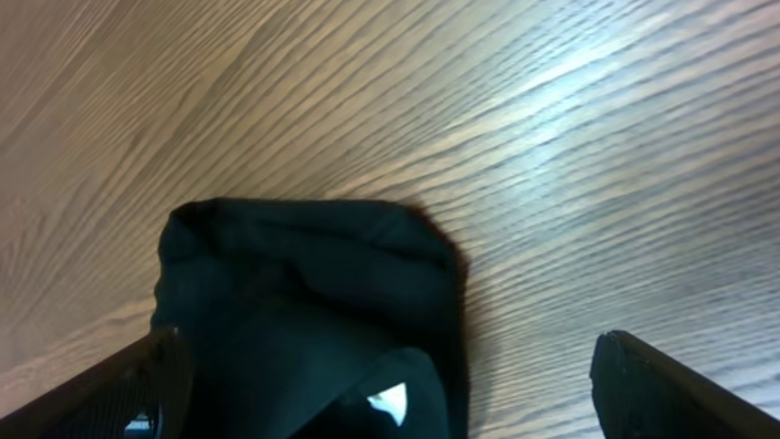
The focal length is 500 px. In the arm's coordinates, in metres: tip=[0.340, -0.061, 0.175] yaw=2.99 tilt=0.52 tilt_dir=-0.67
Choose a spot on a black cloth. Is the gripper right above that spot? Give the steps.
Black cloth: at (308, 288)
Where the gripper would land: (551, 186)
Offset right in the image ≈ -0.148 m
Offset up in the image ≈ -0.082 m
Image right, in the arm's axes = (cos(yaw), sin(yaw)) = (cos(2.99), sin(2.99)) = (-0.989, 0.151)
Image up, in the arm's axes = (-sin(yaw), cos(yaw)) = (-0.151, -0.989)
Move = offset right × image right + offset up × image up = -0.148 × (-0.989, 0.151) + (-0.082) × (-0.151, -0.989) = (0.159, 0.059) m
New position = tip + move = (0.340, -0.061) + (0.159, 0.059) = (0.499, -0.002) m
Length of the move = √(0.159² + 0.059²) = 0.170 m
Lined up (within 0.02 m)? 0.170 ≥ 0.02, so no
